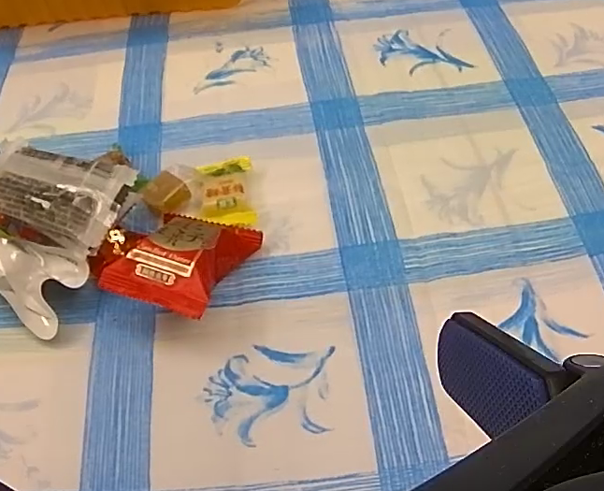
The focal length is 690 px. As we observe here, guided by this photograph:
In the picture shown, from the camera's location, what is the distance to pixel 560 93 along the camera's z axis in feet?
1.34

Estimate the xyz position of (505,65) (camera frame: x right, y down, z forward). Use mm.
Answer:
(135, -113, 432)

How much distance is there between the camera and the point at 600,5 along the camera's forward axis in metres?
0.47

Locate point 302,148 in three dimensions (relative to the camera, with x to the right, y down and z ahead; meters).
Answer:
(0.000, -0.055, 0.394)

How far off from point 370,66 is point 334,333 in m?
0.20

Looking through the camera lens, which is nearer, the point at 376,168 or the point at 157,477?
the point at 157,477

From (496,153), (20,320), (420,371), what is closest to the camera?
(420,371)

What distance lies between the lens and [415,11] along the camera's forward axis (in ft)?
1.57

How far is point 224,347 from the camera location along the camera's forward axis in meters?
0.31

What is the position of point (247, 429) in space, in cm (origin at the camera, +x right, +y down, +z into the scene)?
(-2.1, 7.7, 28.6)

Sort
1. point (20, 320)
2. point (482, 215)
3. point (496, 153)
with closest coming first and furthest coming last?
point (20, 320), point (482, 215), point (496, 153)

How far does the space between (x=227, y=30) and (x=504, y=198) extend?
23.5 centimetres

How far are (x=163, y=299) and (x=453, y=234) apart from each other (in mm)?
147

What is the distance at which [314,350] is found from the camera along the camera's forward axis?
1.015 feet

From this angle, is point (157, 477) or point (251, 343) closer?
point (157, 477)

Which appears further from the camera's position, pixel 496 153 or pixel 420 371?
pixel 496 153

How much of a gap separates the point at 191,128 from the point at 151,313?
13.4 centimetres

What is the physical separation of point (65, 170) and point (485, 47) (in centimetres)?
28.4

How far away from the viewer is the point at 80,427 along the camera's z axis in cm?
28.7

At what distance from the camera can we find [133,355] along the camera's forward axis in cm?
31.1

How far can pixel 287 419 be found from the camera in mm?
288

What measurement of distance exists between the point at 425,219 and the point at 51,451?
211 mm

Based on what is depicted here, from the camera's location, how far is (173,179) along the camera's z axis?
36.5 cm
